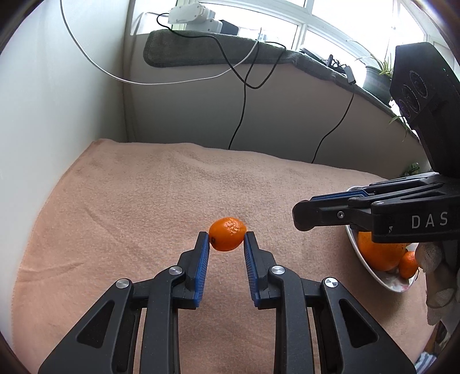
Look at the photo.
Is the small orange mandarin too wide for fingers limited to a 0.04 m opening? Return a boolean.

False

Is the small orange mandarin at a smaller or larger distance from the camera than the peach cloth seen at column 144, row 196? Say closer or farther.

closer

To put the small orange mandarin where the peach cloth seen at column 144, row 196 is, should it go right or left in the photo?

left

